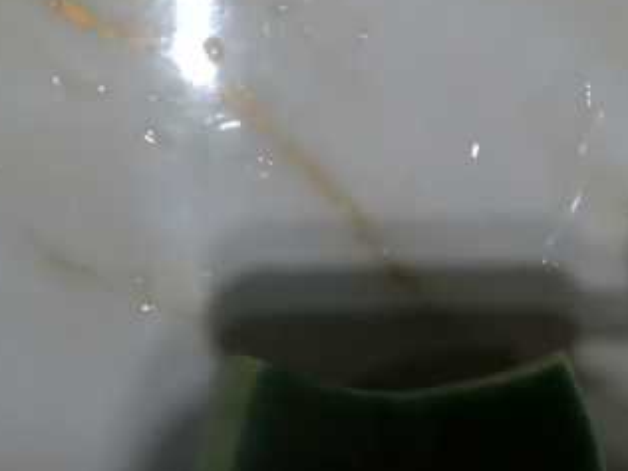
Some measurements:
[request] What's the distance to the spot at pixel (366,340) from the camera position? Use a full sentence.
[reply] Along the camera's viewing axis, the spot at pixel (366,340) is 24.1 cm out.
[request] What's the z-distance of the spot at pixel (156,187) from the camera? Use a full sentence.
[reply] Measured from the camera, the spot at pixel (156,187) is 23.2 cm away.
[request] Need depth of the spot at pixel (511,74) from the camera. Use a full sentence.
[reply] In this image, the depth of the spot at pixel (511,74) is roughly 23.8 cm.
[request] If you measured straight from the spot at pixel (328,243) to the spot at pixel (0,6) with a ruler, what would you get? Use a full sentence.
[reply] Measured point to point, the spot at pixel (328,243) and the spot at pixel (0,6) are 10.2 cm apart.
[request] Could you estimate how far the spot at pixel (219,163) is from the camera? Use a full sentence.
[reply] The z-distance from the camera to the spot at pixel (219,163) is 23.3 cm.
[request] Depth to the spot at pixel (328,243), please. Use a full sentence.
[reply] The camera sees the spot at pixel (328,243) at a depth of 23.8 cm.
